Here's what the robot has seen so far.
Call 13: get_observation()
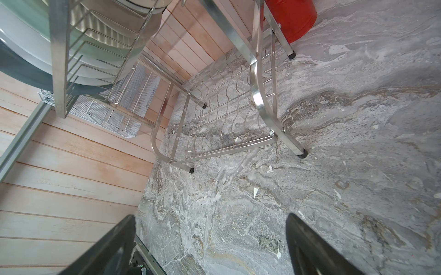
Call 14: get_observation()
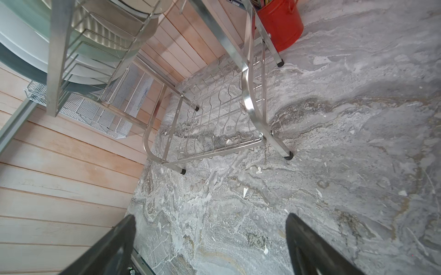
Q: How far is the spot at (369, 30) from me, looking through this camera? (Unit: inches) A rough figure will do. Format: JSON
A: {"result_in": 11}
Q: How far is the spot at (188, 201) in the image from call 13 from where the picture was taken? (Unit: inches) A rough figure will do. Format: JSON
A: {"result_in": 17}
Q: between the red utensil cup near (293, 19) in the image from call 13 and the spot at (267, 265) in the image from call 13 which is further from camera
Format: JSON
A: {"result": "red utensil cup near (293, 19) in the image from call 13"}
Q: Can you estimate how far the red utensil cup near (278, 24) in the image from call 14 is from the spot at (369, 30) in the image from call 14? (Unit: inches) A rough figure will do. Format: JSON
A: {"result_in": 6}
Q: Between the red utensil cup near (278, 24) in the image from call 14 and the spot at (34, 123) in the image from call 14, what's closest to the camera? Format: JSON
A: {"result": "red utensil cup near (278, 24) in the image from call 14"}
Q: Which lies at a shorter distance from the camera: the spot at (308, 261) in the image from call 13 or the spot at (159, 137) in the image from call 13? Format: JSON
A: {"result": "spot at (308, 261) in the image from call 13"}
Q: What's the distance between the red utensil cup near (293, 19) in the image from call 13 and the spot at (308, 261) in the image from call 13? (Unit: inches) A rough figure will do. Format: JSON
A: {"result_in": 16}
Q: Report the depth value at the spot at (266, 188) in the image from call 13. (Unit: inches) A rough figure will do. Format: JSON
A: {"result_in": 11}
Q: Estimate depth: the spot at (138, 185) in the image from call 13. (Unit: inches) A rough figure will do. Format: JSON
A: {"result_in": 30}
